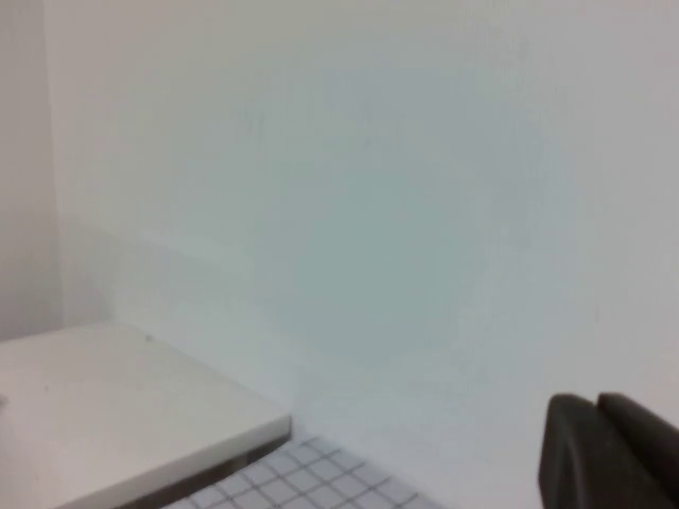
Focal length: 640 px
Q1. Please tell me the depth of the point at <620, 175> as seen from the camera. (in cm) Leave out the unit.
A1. 52.7

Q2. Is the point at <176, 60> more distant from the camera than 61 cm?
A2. Yes

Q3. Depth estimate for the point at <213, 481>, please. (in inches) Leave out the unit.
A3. 32.7

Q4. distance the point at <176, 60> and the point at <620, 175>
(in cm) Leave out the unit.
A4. 65.5

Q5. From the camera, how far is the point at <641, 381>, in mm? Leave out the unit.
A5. 556

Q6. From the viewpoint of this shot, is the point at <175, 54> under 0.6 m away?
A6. No

